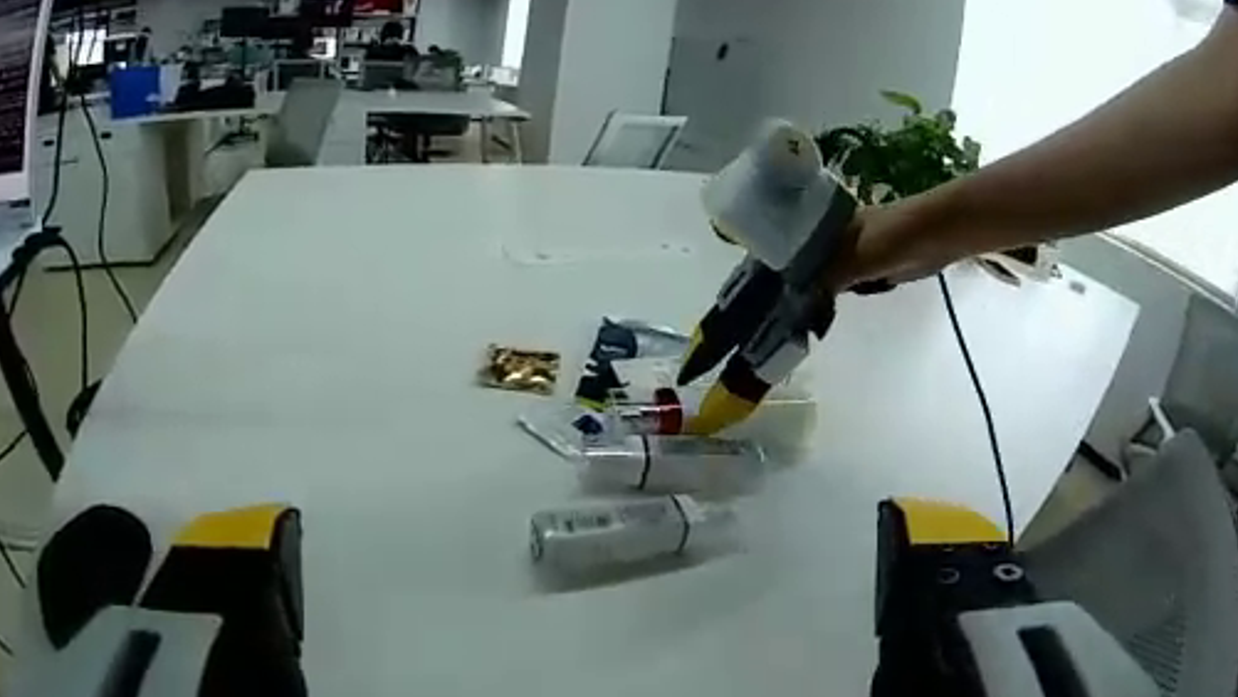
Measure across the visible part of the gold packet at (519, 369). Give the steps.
Actual span ~ 6.1 cm
Opposite edges: (486, 365), (557, 374)
Span in pixels = sqrt((557 - 486)**2 + (374 - 365)**2) = 72 px
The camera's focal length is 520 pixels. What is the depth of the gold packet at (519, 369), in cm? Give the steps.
Depth = focal length * actual span / span in pixels = 520 * 6.1 / 72 = 44.1 cm
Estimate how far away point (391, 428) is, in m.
0.34
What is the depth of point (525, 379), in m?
0.42
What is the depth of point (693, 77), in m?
3.89
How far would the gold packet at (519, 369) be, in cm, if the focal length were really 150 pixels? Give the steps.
Depth = focal length * actual span / span in pixels = 150 * 6.1 / 72 = 12.7 cm
